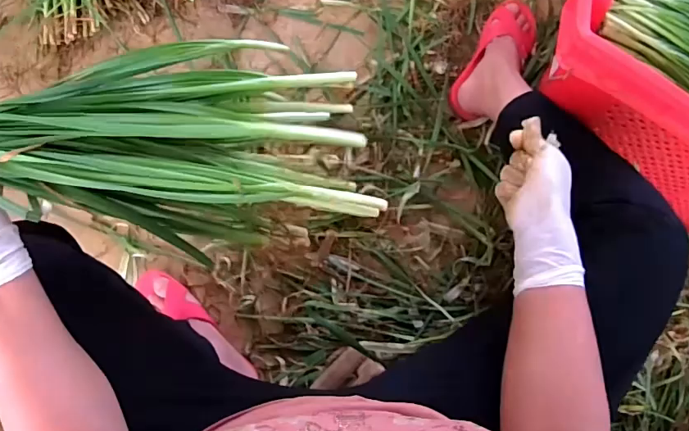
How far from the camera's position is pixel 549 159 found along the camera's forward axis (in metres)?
0.45

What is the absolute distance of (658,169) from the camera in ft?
2.13

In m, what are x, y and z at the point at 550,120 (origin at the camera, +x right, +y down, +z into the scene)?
(0.291, -0.122, 0.652)

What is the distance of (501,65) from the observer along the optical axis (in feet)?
2.29

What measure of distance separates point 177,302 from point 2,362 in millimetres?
378

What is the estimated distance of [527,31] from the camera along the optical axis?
769 millimetres

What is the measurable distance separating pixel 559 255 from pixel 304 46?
1.776ft

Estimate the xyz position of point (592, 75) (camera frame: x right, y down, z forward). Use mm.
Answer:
(300, -152, 527)

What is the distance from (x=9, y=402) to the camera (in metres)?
0.28

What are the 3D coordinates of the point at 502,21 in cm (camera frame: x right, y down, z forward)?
(26.5, -29.7, 73.8)

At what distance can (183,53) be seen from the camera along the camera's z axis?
1.219ft

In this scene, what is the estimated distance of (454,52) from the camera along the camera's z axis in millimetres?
782

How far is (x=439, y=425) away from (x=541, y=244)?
197 millimetres

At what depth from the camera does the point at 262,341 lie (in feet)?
2.27

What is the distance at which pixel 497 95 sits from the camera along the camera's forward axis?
2.218ft
